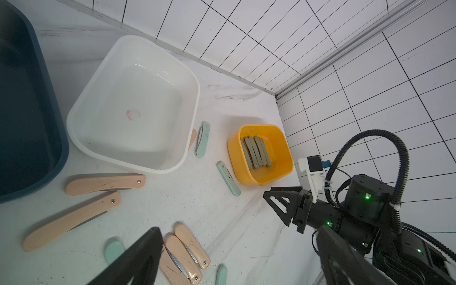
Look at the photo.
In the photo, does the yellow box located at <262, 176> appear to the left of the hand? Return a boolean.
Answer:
false
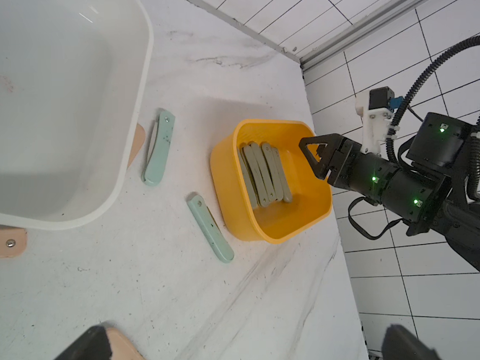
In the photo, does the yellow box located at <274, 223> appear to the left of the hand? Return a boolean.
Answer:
false
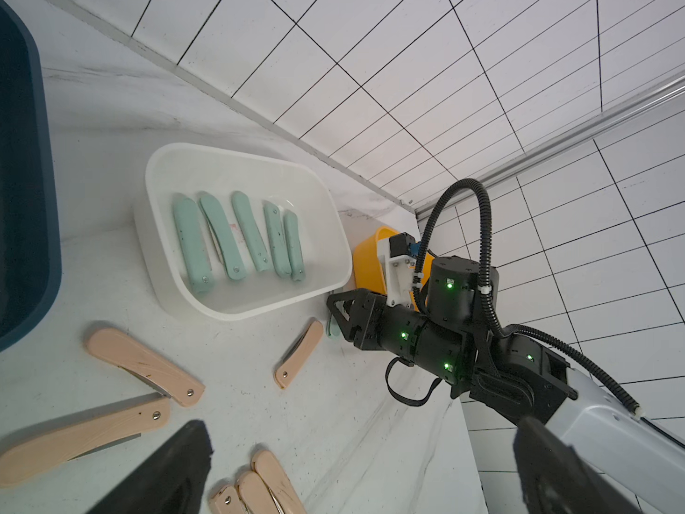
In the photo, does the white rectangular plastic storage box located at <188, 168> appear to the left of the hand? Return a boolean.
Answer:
true
